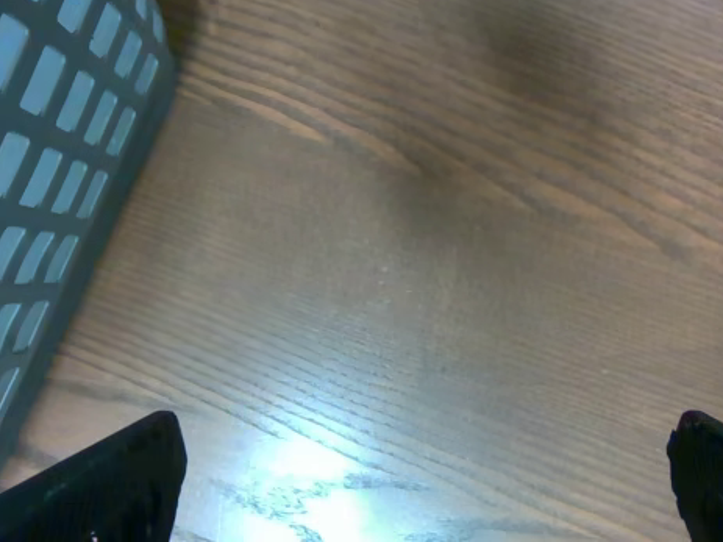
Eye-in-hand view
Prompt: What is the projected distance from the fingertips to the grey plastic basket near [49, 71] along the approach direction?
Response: 14 cm

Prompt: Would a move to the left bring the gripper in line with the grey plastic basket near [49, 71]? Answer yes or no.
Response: yes

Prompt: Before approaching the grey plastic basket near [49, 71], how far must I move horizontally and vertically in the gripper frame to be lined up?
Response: left 15 cm / up 5 cm

